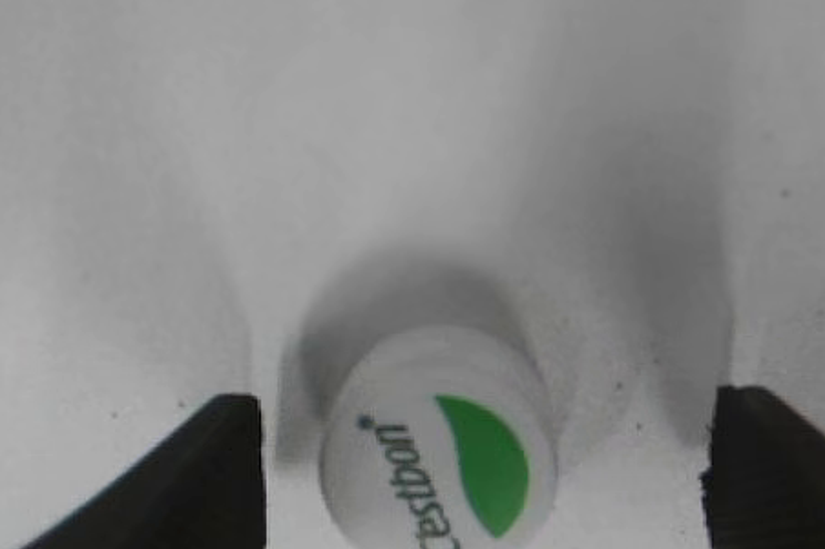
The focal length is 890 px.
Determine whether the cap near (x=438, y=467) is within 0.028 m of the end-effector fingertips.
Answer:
yes
